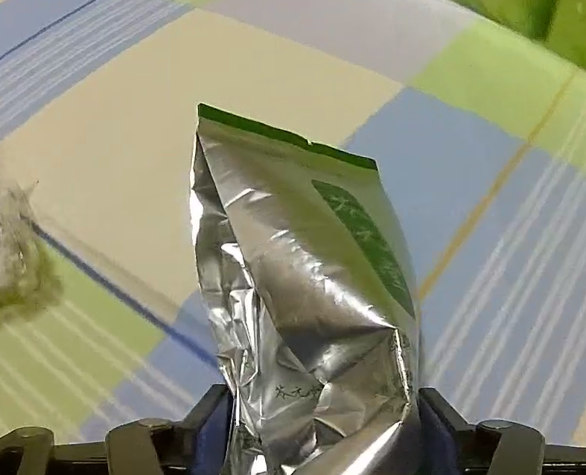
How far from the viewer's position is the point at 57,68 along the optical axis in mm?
290

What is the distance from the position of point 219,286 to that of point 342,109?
6.02 inches

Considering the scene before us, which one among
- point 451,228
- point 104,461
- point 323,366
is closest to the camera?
point 104,461

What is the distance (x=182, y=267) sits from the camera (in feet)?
0.691

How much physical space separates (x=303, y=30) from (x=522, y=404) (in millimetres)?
232

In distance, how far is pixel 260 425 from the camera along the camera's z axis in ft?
0.370

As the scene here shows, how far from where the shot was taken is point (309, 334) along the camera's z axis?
0.120 meters

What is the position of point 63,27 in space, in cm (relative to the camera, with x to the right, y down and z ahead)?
(-14.6, -13.4, 31.6)

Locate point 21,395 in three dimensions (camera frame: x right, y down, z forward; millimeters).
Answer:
(-99, 56, 179)

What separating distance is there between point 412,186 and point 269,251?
0.118 meters

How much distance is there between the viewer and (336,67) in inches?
11.20

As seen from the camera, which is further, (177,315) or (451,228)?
(451,228)

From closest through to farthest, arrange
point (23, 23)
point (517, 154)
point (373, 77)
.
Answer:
point (517, 154) < point (373, 77) < point (23, 23)

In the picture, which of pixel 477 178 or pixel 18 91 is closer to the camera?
pixel 477 178

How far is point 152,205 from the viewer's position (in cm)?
22.9

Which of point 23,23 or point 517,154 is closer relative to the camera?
point 517,154

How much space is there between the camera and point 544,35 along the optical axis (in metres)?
0.303

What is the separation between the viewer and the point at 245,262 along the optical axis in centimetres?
13.4

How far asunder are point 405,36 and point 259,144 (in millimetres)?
184

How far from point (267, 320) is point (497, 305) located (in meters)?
0.111

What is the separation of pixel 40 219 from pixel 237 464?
0.161 m

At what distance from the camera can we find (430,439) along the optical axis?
0.102m

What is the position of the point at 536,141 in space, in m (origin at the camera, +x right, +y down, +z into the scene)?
(0.118, -0.048, 0.252)
